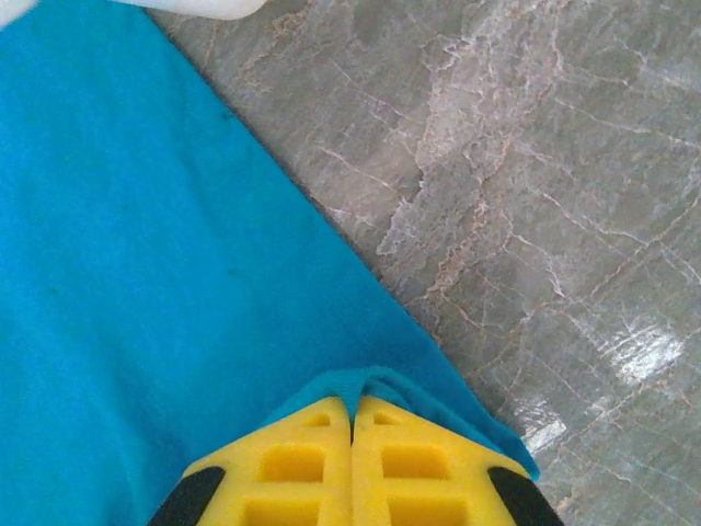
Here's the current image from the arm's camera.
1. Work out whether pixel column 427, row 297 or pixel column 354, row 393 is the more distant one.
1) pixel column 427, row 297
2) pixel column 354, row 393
1
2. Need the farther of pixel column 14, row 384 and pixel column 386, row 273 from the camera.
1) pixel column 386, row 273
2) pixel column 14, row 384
2
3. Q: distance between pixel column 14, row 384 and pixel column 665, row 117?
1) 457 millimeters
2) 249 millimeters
2
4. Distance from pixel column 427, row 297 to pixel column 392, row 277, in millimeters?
13 millimeters.
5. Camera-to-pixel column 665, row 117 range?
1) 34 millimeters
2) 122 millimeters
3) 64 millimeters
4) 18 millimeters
2
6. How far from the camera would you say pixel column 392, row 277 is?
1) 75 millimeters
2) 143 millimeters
2
